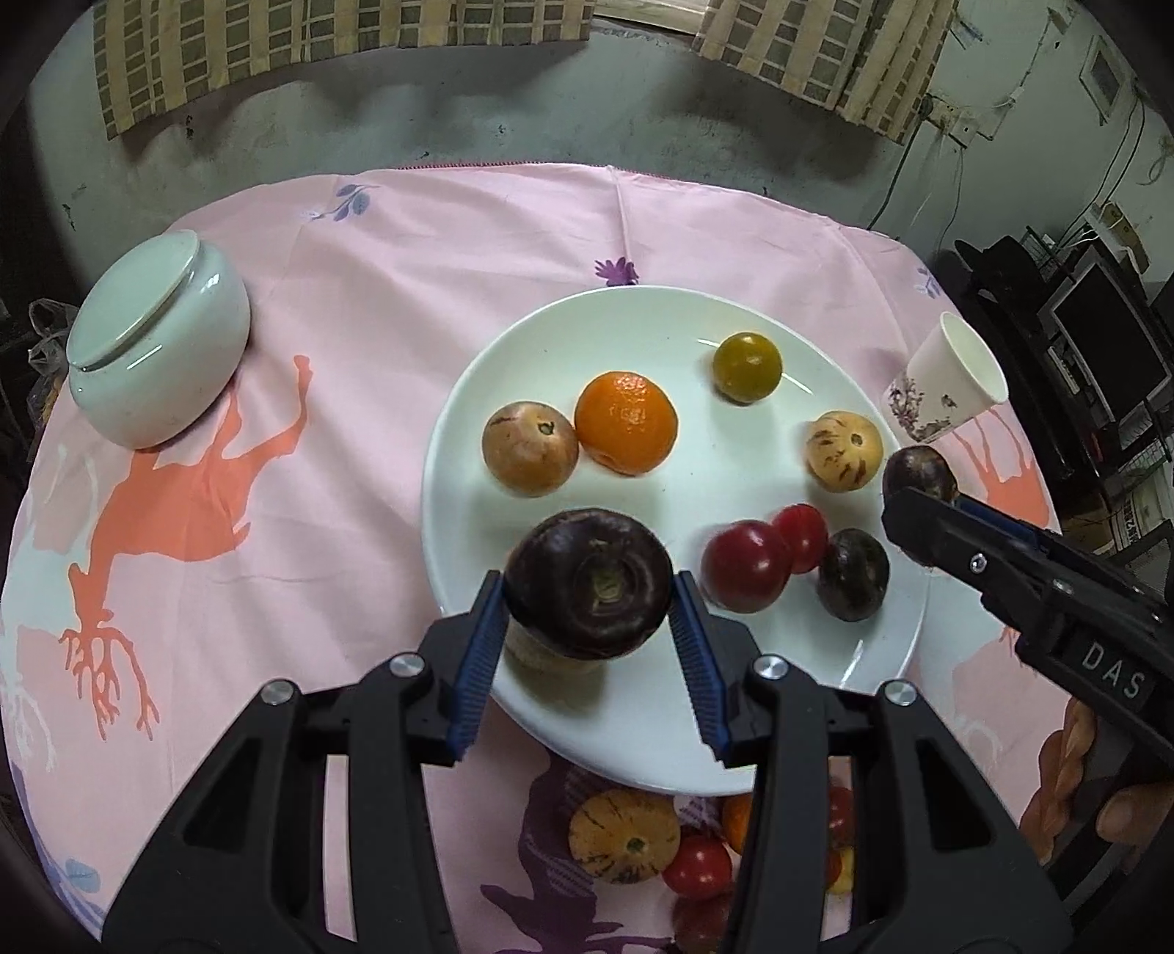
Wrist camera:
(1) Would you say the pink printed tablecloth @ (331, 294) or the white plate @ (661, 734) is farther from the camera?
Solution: pink printed tablecloth
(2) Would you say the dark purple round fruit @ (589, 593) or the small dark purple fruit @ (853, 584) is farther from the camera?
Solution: small dark purple fruit
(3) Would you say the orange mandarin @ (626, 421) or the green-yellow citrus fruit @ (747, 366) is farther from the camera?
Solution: green-yellow citrus fruit
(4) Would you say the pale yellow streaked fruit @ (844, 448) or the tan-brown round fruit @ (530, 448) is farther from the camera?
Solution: pale yellow streaked fruit
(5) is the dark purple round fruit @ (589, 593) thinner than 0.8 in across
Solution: Nope.
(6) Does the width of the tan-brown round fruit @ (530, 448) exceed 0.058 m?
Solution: Nope.
